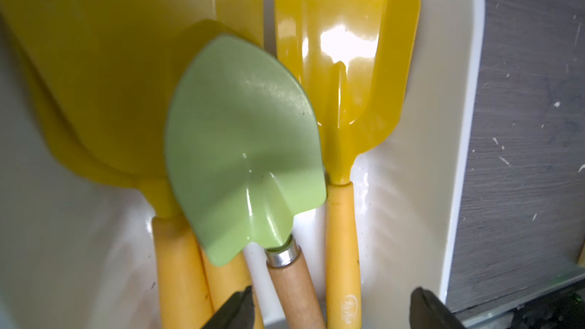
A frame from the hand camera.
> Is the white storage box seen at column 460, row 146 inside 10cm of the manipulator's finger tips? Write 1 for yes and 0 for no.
1
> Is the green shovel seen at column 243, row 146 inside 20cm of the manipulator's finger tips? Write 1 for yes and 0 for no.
1
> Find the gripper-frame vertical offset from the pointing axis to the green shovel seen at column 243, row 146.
up 4.8cm
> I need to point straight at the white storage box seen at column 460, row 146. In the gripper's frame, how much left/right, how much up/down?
right 6.0cm and up 4.7cm
